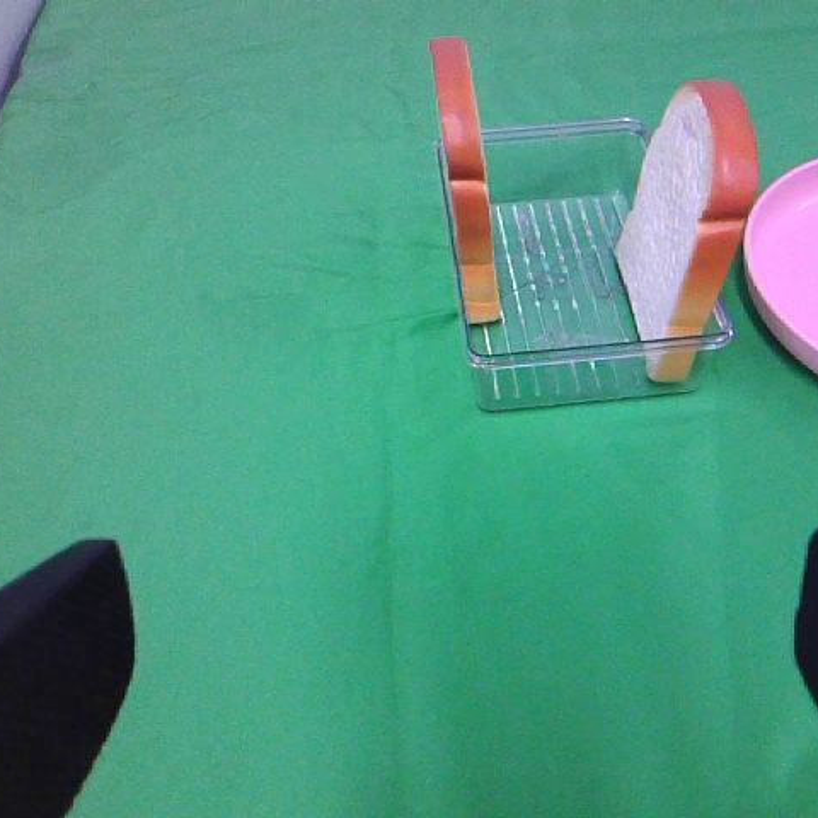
Q: how far are the fingertips from the bread seen at [687, 222]?
1: 18.1 centimeters
2: 30.7 centimeters
Answer: 2
